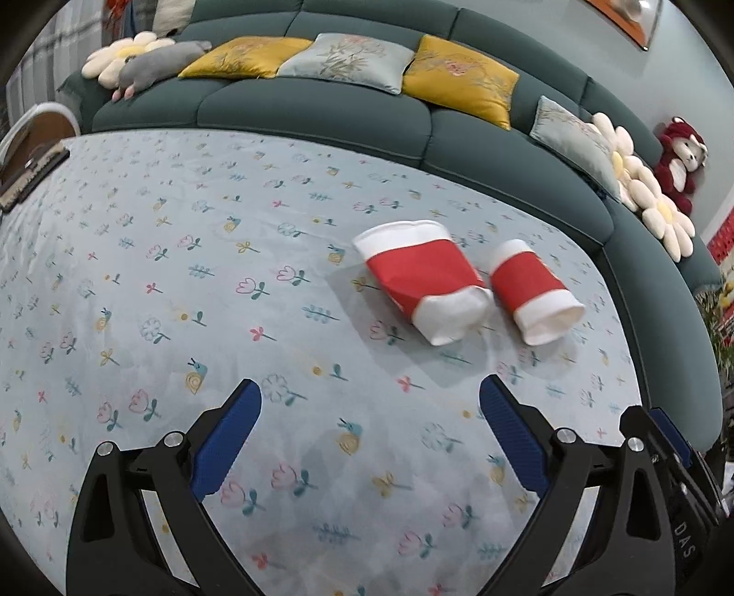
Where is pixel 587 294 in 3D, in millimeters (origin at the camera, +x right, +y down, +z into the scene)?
(275, -5, 276)

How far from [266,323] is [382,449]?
106mm

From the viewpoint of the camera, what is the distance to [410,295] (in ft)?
0.562

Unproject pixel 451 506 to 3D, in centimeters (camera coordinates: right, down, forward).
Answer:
(4.8, 12.1, 12.6)

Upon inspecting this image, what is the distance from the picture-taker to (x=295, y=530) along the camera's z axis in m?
0.105

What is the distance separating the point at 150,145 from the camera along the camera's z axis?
0.289 m

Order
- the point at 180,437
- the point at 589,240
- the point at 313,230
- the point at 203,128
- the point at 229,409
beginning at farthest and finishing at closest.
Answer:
the point at 589,240 > the point at 203,128 > the point at 313,230 > the point at 229,409 > the point at 180,437

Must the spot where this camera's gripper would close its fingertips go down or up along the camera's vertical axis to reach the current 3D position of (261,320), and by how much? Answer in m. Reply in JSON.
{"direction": "up", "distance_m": 0.020}

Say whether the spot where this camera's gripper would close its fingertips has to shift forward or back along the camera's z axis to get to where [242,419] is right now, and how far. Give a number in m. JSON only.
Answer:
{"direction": "back", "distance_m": 0.037}

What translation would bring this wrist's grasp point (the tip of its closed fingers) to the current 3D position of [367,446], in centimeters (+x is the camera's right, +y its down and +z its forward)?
(0.0, 4.8, 1.1)

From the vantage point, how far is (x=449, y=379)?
0.582 ft

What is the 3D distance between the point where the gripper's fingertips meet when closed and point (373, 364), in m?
0.044

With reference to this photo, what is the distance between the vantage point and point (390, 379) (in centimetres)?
17.0

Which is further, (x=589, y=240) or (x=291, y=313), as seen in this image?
(x=589, y=240)

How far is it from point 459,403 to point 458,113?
917 mm

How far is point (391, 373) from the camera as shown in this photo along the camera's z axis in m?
0.173

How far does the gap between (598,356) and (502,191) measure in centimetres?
59.9

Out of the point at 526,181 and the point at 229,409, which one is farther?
the point at 526,181

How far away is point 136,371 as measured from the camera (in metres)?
0.130

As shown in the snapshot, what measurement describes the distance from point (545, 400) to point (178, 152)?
492 millimetres

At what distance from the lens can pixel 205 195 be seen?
0.238 meters

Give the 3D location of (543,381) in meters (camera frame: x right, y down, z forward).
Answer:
(0.142, 0.068, 0.189)

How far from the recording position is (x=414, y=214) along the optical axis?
0.914 feet

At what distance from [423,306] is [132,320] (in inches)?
7.88

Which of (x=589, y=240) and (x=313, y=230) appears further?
(x=589, y=240)

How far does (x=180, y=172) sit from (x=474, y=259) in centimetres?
34.1

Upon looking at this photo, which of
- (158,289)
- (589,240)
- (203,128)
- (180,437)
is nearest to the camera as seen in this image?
(180,437)
